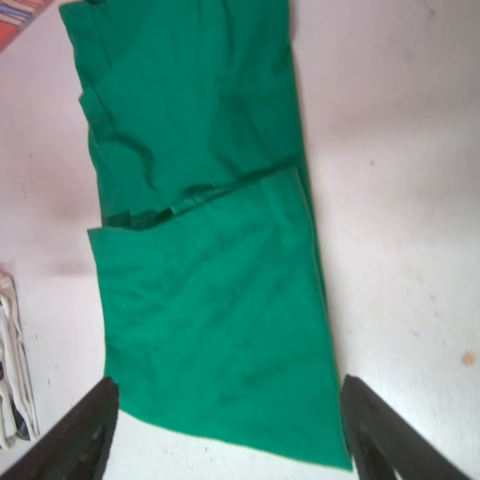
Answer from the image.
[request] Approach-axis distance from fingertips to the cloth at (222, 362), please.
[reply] 3.6 inches
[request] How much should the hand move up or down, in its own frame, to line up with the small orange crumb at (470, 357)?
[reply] down by 1.5 inches
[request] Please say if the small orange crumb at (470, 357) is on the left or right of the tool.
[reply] right
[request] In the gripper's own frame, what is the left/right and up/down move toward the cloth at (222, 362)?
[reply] left by 0.1 inches; down by 3.7 inches
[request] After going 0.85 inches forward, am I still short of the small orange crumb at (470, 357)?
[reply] yes
